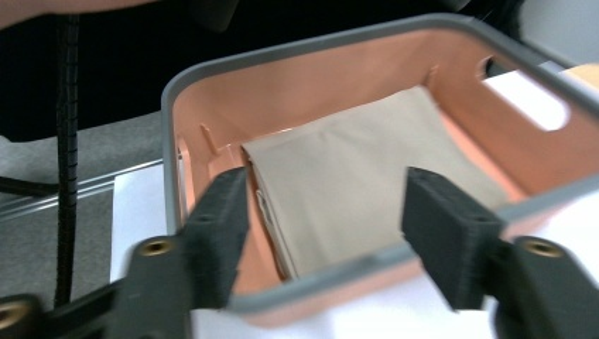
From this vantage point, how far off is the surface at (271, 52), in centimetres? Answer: 25.0 cm.
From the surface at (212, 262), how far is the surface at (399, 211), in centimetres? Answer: About 16.9 cm.
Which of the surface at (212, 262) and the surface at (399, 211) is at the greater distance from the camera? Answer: That's the surface at (399, 211).
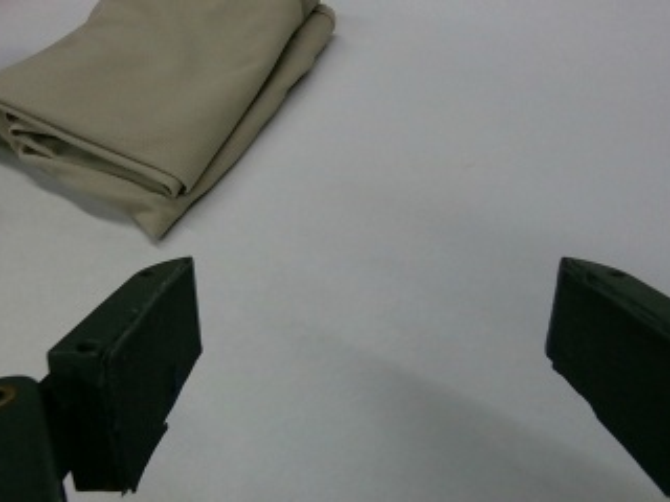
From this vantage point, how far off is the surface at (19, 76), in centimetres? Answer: 20.8 cm.
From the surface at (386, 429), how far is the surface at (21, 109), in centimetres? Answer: About 19.8 cm.
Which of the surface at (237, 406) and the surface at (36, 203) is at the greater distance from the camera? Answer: That's the surface at (36, 203).
